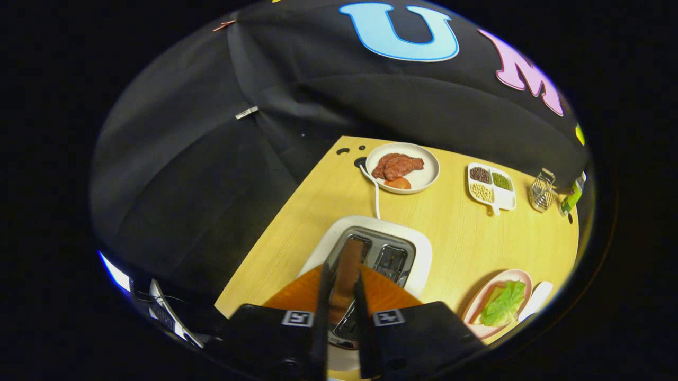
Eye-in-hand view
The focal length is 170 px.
The spot at column 288, row 316 is at a depth of 2.4 inches.
In the real scene, the spot at column 288, row 316 and the toaster @ column 371, row 254 are separated by 4.7 inches, point to point.
The straight-line distance between the spot at column 248, row 236 and the spot at column 346, row 186 is 24.2 inches.
Along the camera's viewing axis, the toaster @ column 371, row 254 is 6.6 inches out.
Checking the spot at column 266, row 223 against the spot at column 487, row 153, the farther from the camera turns out to be the spot at column 266, row 223.
Looking through the camera, the spot at column 280, row 313 is about 2.5 inches away.
